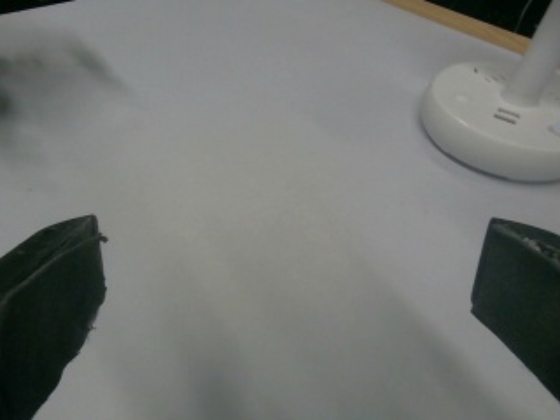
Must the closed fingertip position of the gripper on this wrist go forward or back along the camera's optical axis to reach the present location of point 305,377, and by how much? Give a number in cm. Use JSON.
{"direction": "forward", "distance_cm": 5.7}

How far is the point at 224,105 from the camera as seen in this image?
0.307 m

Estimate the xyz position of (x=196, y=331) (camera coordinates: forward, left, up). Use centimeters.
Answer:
(18.0, 4.0, -5.9)

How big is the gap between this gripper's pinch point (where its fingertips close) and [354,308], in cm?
9.9

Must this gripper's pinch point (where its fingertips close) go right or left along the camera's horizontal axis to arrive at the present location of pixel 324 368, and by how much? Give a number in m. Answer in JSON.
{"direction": "right", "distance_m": 0.021}

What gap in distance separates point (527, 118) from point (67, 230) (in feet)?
0.934

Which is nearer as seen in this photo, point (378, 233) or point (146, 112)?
point (378, 233)

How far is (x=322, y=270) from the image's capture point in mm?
208

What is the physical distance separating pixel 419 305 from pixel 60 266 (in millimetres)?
176

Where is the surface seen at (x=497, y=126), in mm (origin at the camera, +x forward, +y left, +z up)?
(254, -138, 53)

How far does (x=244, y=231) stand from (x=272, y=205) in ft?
0.089

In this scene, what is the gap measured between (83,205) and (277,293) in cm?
13.4

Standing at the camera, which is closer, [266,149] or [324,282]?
[324,282]

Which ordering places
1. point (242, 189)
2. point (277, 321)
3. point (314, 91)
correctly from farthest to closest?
1. point (314, 91)
2. point (242, 189)
3. point (277, 321)

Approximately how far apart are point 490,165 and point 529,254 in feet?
0.666

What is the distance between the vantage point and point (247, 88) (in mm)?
327

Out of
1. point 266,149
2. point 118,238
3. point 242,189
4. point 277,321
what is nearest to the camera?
point 277,321

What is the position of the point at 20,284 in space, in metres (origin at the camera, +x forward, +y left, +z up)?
(0.057, 0.042, -0.012)

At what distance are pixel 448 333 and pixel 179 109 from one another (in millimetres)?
243

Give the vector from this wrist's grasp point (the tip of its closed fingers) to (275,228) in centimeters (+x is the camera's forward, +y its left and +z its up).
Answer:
(11.3, 0.2, -0.2)

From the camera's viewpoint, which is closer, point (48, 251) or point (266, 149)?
point (48, 251)

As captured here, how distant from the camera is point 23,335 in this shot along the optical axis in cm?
5.7

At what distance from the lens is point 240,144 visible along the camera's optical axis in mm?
275

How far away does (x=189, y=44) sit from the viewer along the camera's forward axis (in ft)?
1.238

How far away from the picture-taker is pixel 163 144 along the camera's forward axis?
27.1 centimetres

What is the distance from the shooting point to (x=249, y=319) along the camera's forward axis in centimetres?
18.6

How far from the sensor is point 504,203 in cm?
25.1
